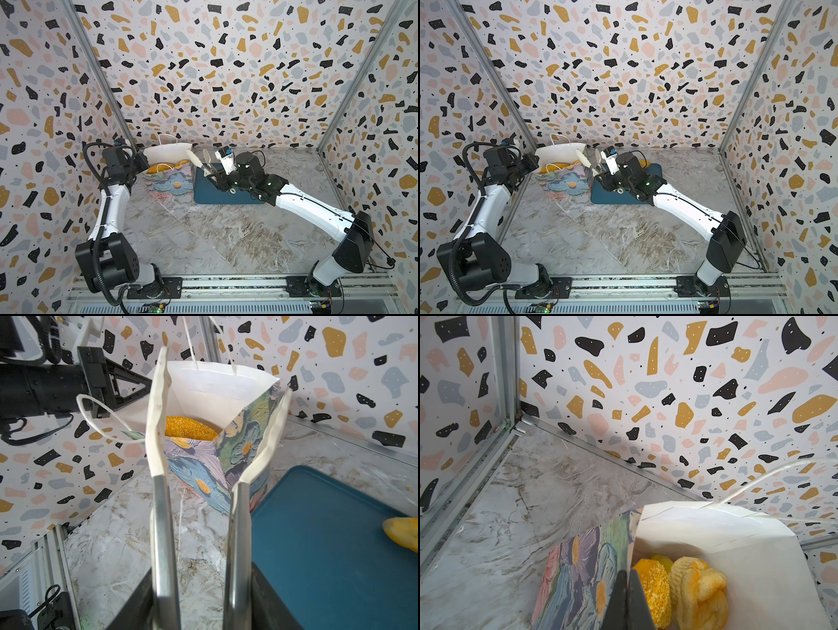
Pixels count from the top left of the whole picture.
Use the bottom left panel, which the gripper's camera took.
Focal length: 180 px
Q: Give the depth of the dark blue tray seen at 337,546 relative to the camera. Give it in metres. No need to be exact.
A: ~0.33 metres.
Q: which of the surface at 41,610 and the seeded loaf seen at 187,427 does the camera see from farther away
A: The surface at 41,610.
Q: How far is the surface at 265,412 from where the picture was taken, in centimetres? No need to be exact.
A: ~23 centimetres.
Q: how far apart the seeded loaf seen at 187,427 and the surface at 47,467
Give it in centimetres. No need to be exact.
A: ~43 centimetres.
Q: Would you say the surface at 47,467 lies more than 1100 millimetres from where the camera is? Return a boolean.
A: False
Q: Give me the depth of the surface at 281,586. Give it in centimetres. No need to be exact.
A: ~32 centimetres.
